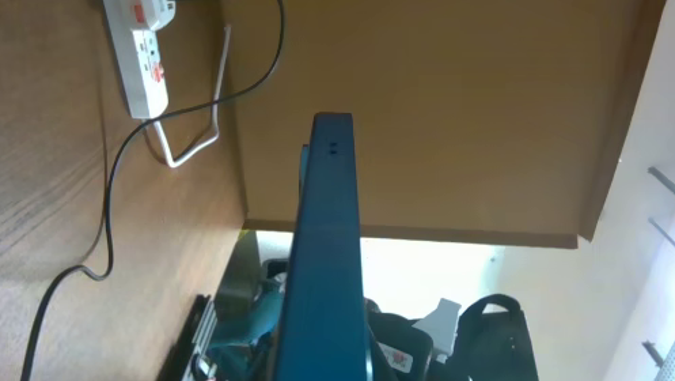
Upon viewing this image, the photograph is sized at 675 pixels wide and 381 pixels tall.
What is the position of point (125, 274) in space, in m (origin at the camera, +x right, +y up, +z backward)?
(-0.244, -0.096, -0.504)

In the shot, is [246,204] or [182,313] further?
[246,204]

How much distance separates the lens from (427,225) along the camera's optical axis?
1025mm

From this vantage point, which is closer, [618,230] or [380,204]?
[380,204]

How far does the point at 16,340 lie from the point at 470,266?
2867 millimetres

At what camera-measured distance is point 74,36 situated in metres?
0.404

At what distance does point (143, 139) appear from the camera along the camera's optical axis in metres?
0.539

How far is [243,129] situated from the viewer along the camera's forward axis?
95.3 cm

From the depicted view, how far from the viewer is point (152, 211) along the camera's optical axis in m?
0.567

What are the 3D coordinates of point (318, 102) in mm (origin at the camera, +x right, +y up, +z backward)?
(-39, 180, -903)

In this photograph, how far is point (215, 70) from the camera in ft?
2.629

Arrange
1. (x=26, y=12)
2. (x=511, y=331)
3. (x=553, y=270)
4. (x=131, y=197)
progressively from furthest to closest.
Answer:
1. (x=553, y=270)
2. (x=131, y=197)
3. (x=26, y=12)
4. (x=511, y=331)

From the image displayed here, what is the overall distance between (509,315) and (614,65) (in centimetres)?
73.4

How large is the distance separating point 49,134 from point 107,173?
0.310 ft

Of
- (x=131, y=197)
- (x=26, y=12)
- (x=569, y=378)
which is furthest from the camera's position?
(x=569, y=378)

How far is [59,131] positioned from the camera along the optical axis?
384mm

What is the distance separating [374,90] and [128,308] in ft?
1.938

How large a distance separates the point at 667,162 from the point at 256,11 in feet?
8.619

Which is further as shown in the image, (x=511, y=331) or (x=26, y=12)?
(x=26, y=12)

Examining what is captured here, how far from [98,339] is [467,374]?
0.375 metres

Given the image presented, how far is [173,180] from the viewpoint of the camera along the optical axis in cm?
62.8

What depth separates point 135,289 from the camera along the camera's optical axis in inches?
20.70

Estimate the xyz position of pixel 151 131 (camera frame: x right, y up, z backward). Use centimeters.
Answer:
(-23.8, 7.6, -55.9)
